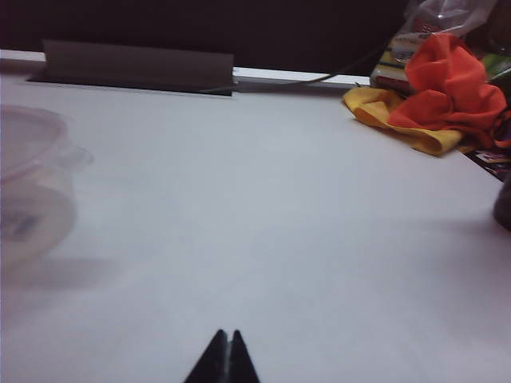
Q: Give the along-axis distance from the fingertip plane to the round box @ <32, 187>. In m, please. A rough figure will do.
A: 0.26
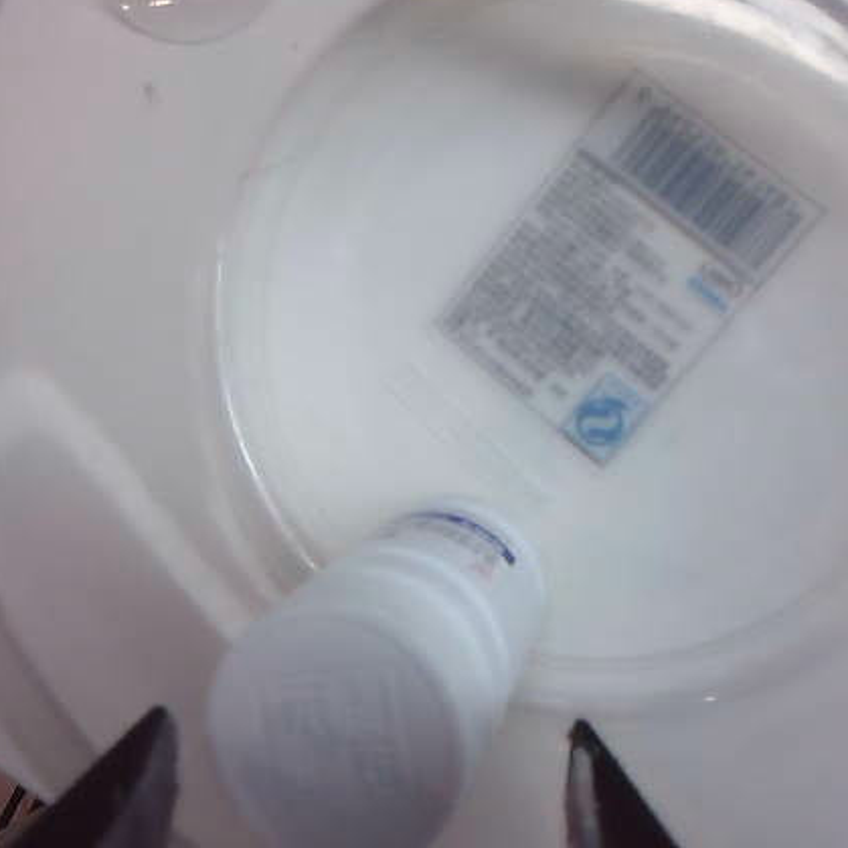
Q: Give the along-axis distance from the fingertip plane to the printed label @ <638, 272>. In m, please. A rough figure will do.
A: 0.09
